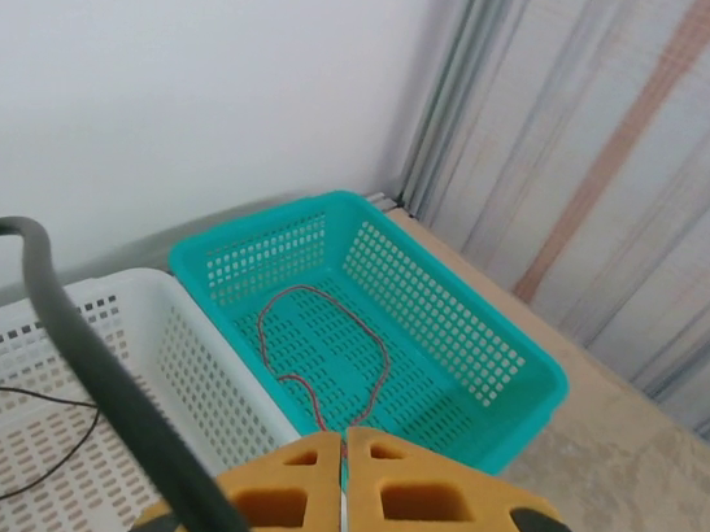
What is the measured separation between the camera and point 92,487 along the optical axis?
16.29 inches

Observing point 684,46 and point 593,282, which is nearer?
point 684,46

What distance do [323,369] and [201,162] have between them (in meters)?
0.282

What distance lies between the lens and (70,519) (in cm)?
39.7

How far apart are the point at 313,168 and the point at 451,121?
0.727 feet

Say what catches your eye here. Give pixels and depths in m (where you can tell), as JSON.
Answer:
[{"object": "white basket", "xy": [186, 345], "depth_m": 0.459}, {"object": "black cable", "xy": [4, 457]}]

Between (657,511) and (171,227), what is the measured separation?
0.637 m

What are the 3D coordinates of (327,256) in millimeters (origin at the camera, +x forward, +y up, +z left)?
(669, 13, 37)

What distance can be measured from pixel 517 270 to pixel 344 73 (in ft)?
1.302

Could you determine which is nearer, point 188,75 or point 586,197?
point 188,75

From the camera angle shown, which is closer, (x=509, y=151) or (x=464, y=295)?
(x=464, y=295)

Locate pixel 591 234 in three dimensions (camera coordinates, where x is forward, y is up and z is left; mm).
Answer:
(700, 43, -322)

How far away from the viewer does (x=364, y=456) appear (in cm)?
7.9

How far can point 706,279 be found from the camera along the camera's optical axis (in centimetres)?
62.3

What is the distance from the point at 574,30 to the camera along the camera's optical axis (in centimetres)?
62.4

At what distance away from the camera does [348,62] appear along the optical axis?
66.0 centimetres

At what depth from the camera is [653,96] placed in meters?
0.593

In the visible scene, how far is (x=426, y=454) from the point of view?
3.13 inches
